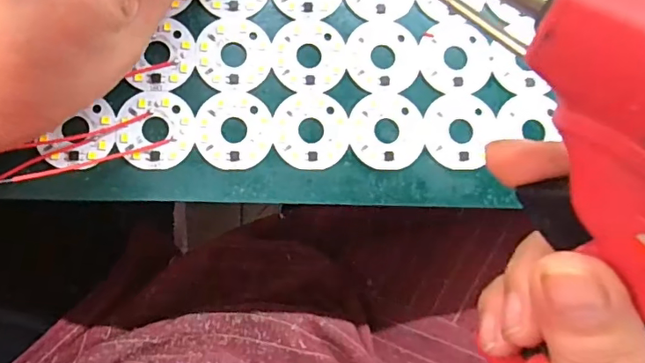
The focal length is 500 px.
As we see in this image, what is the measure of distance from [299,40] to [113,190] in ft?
0.316

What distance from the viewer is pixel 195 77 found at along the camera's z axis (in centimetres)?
19.2

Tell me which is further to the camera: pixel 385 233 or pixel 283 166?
pixel 385 233

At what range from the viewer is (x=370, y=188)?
206mm

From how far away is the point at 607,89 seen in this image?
122mm

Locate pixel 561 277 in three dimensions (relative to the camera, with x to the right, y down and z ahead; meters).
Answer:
(0.059, 0.023, 0.142)

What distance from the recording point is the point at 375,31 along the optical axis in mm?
210

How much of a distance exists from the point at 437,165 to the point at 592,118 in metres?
0.085

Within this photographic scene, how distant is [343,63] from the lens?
0.674 ft

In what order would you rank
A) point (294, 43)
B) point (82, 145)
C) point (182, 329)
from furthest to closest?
point (182, 329) → point (294, 43) → point (82, 145)

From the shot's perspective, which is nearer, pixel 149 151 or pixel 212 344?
pixel 149 151

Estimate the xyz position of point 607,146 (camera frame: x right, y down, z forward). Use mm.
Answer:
(65, -9, 131)

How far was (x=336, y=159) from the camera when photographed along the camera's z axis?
20.3 centimetres

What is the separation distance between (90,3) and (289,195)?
10.6cm

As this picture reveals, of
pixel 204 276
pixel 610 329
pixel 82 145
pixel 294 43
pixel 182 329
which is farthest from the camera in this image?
pixel 204 276

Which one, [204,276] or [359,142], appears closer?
[359,142]

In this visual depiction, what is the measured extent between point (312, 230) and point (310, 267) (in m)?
0.037

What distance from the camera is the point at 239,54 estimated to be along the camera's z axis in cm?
19.6

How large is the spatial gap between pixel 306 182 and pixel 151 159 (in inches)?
2.42

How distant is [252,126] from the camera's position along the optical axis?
195mm

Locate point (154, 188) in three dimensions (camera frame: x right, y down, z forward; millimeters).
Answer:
(-66, 3, 188)

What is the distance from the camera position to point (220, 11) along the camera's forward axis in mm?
195
